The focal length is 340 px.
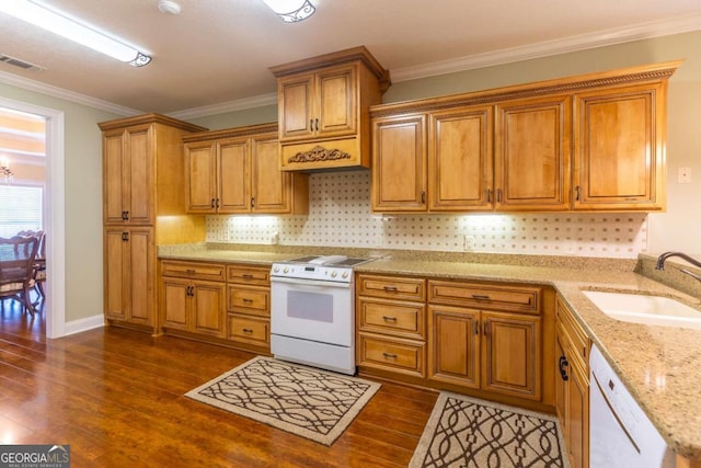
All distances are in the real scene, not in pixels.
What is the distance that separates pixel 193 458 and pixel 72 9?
291 centimetres

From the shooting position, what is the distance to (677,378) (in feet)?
2.78

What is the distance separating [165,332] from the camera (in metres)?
3.83

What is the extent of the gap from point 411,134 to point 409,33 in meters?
0.72

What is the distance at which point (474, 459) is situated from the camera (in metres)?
1.80

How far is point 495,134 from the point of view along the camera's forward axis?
8.29 ft

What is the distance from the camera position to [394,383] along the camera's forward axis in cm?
268

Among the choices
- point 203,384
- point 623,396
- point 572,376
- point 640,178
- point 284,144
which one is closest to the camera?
point 623,396

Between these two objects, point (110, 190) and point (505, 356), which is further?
point (110, 190)

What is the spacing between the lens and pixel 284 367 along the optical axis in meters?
2.93

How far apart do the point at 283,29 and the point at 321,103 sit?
0.63m

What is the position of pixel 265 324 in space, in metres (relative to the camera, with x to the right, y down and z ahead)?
(-0.79, 0.85, 3.19)

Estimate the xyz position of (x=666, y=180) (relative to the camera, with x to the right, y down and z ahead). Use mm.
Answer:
(2084, -354, 2258)

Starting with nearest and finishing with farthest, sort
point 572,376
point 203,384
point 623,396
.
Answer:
point 623,396, point 572,376, point 203,384

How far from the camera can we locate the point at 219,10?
2.27 meters

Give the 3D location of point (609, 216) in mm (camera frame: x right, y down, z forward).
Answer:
(1905, -129, 2518)

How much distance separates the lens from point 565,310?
6.02ft

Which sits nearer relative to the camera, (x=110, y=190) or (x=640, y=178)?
(x=640, y=178)

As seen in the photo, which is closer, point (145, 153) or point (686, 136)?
point (686, 136)

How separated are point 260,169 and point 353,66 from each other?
1.39m

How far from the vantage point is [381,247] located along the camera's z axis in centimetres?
327

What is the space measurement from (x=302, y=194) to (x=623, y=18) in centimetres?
285

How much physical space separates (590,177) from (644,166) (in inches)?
11.5
